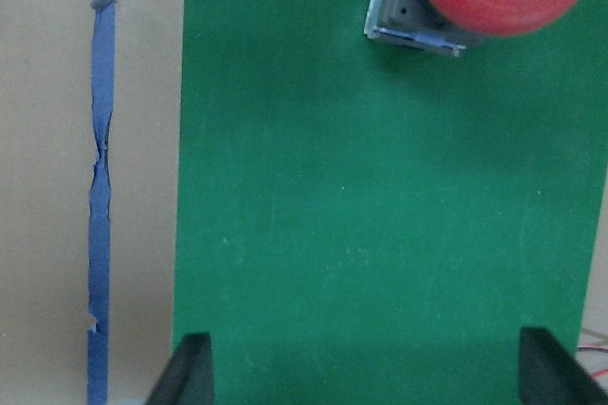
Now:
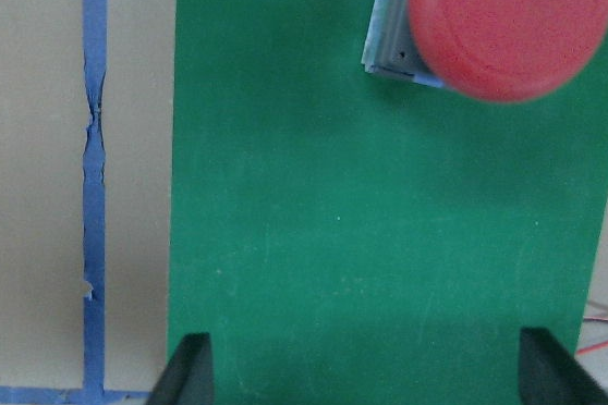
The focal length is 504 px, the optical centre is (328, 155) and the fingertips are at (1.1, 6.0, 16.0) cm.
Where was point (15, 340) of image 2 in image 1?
[19, 373]
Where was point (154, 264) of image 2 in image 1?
[157, 295]
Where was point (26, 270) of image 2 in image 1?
[31, 304]
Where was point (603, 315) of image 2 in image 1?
[599, 343]
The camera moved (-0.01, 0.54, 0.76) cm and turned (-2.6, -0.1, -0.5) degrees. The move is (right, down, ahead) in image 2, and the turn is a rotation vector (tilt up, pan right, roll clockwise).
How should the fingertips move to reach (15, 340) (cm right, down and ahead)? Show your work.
Same point in image 1: (19, 373)
Lens distortion: small, but there's too little parallax to triangulate reliably
Depth ≈ 24.5 cm
Right of the camera = (x − centre x) × depth ÷ focal length = (15 − 328) × 24.5 ÷ 504 = -15.2 cm
Down from the camera = (y − centre y) × depth ÷ focal length = (340 − 155) × 24.5 ÷ 504 = 9.0 cm
Offset = (right, down, depth) − fingertips = (-15.2, 9.0, 24.5) − (1.1, 6.0, 16.0) = (-16.3, 3.0, 8.5) cm
Would the fingertips close on that exact spot? no
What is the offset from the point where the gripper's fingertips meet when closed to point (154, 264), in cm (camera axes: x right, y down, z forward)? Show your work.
Same point in image 1: (157, 295)
Lens distortion: small
With the camera's turn undone = (157, 295) rotated by (2.6, 0.1, 0.5) degrees = (159, 269)
Shift in x = 159 − 154 = 5 px, too small to triangulate
Depth ≈ 24.3 cm
Right of the camera = (x − centre x) × depth ÷ focal length = (154 − 328) × 24.3 ÷ 504 = -8.4 cm
Down from the camera = (y − centre y) × depth ÷ focal length = (264 − 155) × 24.3 ÷ 504 = 5.3 cm
Offset = (right, down, depth) − fingertips = (-8.4, 5.3, 24.3) − (1.1, 6.0, 16.0) = (-9.5, -0.7, 8.3) cm
Would the fingertips close on that exact spot? no
